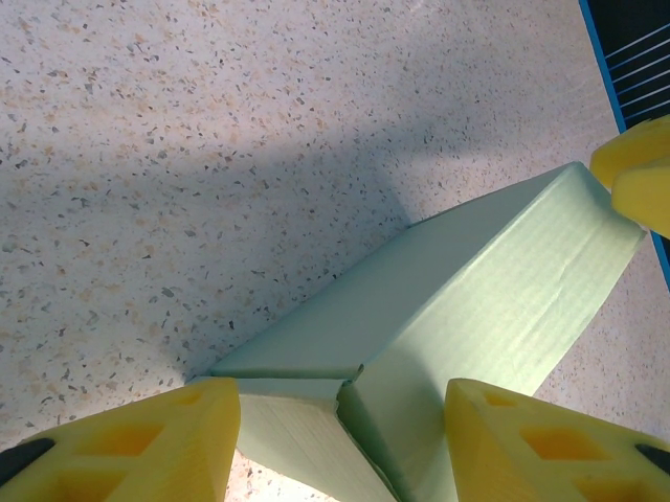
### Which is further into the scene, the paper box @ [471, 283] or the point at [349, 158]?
The point at [349, 158].

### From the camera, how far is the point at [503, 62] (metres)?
Approximately 0.37 m.

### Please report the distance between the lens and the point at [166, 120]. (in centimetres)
Approximately 18 cm.

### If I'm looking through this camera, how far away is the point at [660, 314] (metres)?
Approximately 0.47 m.

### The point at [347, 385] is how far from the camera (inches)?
Approximately 4 in.

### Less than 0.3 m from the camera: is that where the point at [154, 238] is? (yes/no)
Yes.

